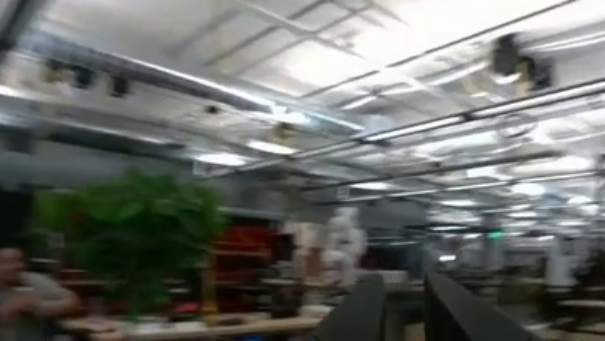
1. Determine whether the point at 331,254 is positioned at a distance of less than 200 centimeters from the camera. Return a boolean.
False
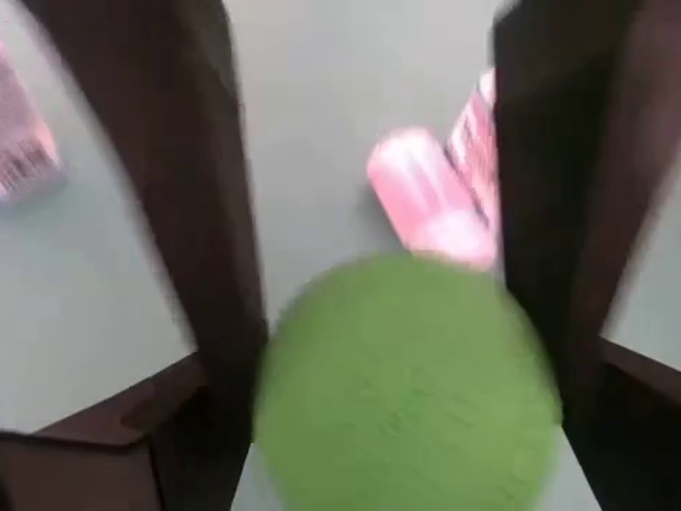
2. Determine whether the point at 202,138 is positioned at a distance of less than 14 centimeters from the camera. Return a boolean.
True
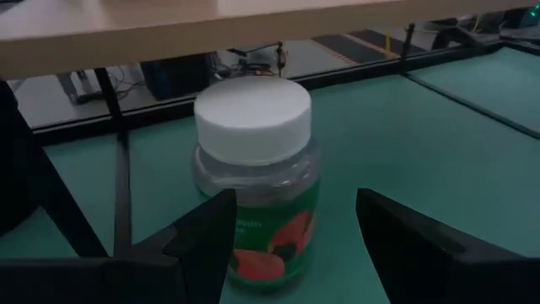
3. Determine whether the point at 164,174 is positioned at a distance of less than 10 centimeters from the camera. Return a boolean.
False
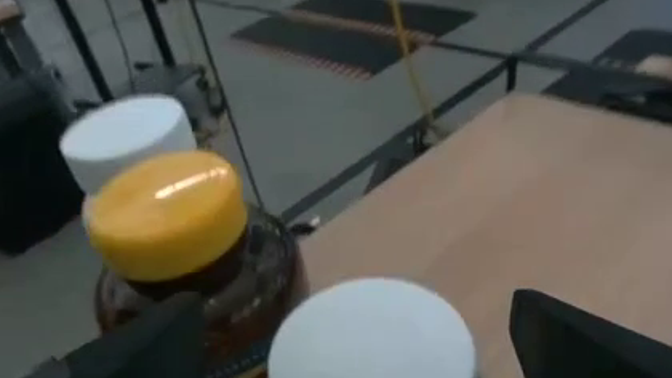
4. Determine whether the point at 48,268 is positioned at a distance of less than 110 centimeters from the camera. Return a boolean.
False
